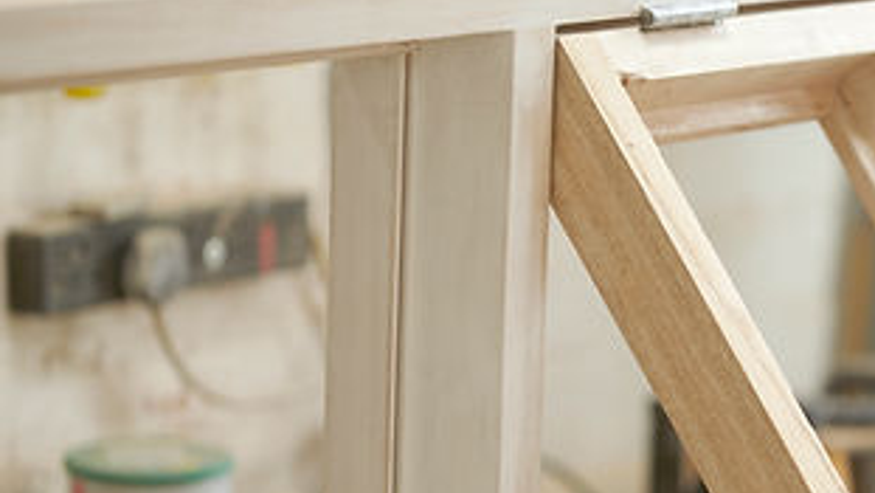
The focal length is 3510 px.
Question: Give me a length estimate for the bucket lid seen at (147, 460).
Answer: around 0.16 m

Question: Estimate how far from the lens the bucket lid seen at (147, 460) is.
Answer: around 3.41 m

